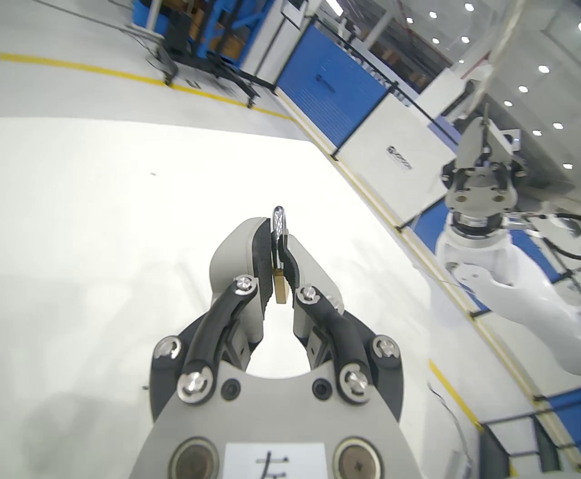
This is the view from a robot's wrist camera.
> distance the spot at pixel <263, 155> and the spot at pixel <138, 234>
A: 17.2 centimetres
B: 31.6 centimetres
B
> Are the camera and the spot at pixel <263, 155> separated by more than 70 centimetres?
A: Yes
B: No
B
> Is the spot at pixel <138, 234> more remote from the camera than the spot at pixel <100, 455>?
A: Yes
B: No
A
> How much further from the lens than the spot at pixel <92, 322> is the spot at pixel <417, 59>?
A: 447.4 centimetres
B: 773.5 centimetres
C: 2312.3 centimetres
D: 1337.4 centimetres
A
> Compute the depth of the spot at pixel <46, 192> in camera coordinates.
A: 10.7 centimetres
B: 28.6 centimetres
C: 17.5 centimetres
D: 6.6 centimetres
C
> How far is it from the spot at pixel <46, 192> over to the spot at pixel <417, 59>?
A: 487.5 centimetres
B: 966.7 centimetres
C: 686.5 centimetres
C
